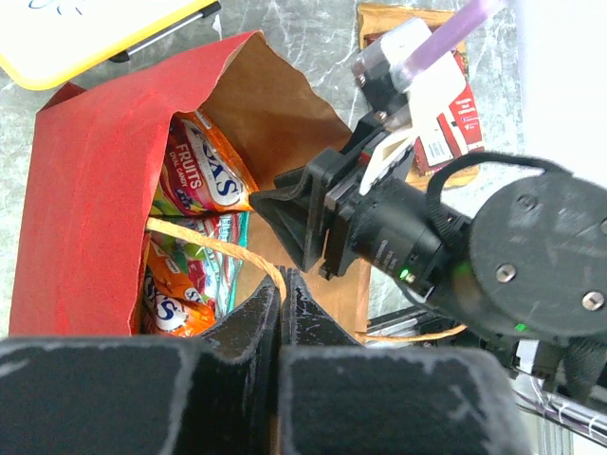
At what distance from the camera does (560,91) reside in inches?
28.03

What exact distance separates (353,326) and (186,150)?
0.751 ft

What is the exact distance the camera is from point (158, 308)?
0.308 m

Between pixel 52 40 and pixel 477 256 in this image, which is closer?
pixel 477 256

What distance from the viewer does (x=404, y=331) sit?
60.0cm

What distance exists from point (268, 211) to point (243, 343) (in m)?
0.210

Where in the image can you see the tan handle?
(213,245)

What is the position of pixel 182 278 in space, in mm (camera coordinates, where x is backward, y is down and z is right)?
(-346, 45, -112)

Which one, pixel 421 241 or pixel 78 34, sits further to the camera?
pixel 78 34

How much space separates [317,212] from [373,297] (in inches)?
15.04

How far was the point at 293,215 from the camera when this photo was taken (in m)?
0.264

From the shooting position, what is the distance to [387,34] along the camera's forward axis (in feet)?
0.524

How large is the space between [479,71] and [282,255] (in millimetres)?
554

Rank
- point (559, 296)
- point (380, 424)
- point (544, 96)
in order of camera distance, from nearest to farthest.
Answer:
point (380, 424) < point (559, 296) < point (544, 96)

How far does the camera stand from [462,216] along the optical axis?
0.211 metres

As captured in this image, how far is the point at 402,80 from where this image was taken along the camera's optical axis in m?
0.159

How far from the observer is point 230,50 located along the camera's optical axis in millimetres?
197

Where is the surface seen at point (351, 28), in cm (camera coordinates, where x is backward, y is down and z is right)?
(-54.3, -29.6, 7.2)
